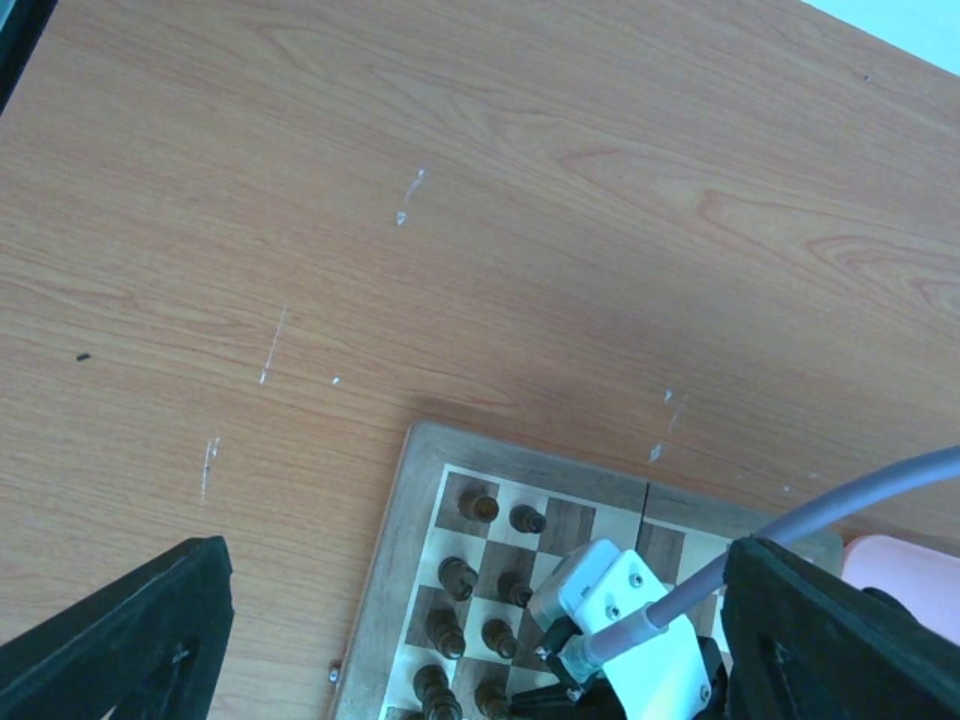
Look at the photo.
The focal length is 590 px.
The sideways and vertical offset from the gripper's axis to the dark brown pawn near column 444, row 633 is 1.6 cm left and 17.5 cm down.
To be level with the dark brown pawn near column 444, row 633, the gripper must still advance 13.7 cm.
